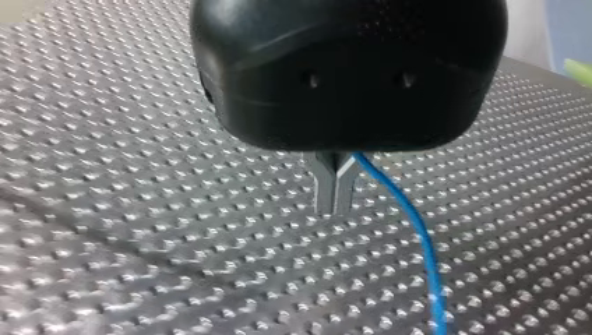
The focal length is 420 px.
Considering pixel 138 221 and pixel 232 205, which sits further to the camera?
pixel 232 205

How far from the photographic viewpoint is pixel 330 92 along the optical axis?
83 millimetres

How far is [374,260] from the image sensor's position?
0.963ft

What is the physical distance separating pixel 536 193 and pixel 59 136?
1.340 feet

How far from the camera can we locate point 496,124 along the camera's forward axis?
0.479m

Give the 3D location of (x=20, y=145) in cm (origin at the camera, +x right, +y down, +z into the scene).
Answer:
(-19.5, -2.2, 29.8)

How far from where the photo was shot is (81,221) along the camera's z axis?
0.264m

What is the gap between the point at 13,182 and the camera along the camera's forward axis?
0.274m

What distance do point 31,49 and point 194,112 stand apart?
0.161 meters

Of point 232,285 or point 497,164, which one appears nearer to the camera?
point 232,285

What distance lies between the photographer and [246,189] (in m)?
0.319

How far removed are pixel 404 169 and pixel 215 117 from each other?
0.568 feet

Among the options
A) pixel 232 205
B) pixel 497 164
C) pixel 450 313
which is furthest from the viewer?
pixel 497 164

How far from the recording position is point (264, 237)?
0.940 ft

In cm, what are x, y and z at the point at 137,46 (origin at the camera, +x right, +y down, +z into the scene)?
(-16.2, -13.1, 42.7)

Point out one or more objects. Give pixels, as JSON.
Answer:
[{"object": "blue cable", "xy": [425, 239]}]

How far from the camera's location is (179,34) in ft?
1.531
